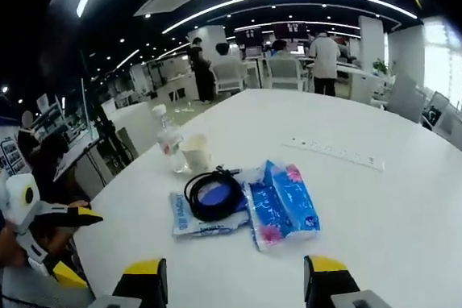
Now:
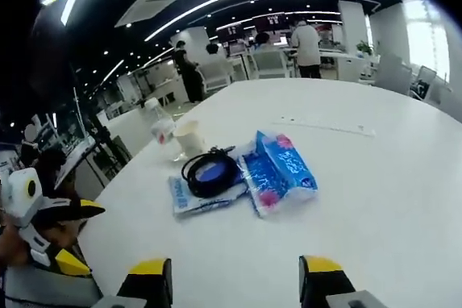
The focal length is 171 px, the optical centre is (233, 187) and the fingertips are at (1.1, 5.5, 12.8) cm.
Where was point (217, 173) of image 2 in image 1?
[220, 197]
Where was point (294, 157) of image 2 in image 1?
[301, 191]
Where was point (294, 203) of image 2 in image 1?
[296, 241]
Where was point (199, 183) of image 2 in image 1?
[201, 206]
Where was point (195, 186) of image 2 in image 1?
[197, 208]
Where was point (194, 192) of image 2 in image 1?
[195, 213]
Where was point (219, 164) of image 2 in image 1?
[224, 186]
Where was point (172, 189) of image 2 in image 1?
[173, 207]
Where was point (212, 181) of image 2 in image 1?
[214, 205]
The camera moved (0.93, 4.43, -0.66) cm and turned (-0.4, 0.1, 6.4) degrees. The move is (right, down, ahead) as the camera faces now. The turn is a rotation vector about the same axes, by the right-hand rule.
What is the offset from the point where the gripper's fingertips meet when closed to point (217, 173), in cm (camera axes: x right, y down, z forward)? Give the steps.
Same point in image 1: (220, 197)
Lens distortion: small
With the camera's turn undone = (220, 197) rotated by (0.4, -0.1, -6.4) degrees = (221, 197)
Parallax in y = 197 - 173 = 24 px
Pixels from centre = 197 - 187 = 10 px
Depth = (focal length * move down - pixels from centre * move ahead) / parallax = (171 * 4.43 - 10 * (-0.66)) / 24 = (757.53 - (-6.6)) / 24 = 764.13 / 24 = 31.8 cm
Right of the camera = (x - centre x) * depth / focal length = (217 - 233) * 31.8 / 171 = -3.0 cm
Down from the camera = (y - centre y) * depth / focal length = (173 - 187) * 31.8 / 171 = -2.6 cm
Offset = (right, down, depth) - fingertips = (-3.0, -2.6, 31.8) - (1.1, 5.5, 12.8) = (-4.1, -8.1, 19.0) cm
Between the fingers? no
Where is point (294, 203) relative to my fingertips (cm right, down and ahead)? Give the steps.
Same point in image 1: (296, 241)
Lens distortion: too large to triangulate
Estimated depth ≈ 25.0 cm
Right of the camera ≈ 9.2 cm
Down from the camera ≈ 2.4 cm
Offset = (right, down, depth) - fingertips = (9.2, 2.4, 25.0) - (1.1, 5.5, 12.8) = (8.1, -3.1, 12.2) cm
Between the fingers? no
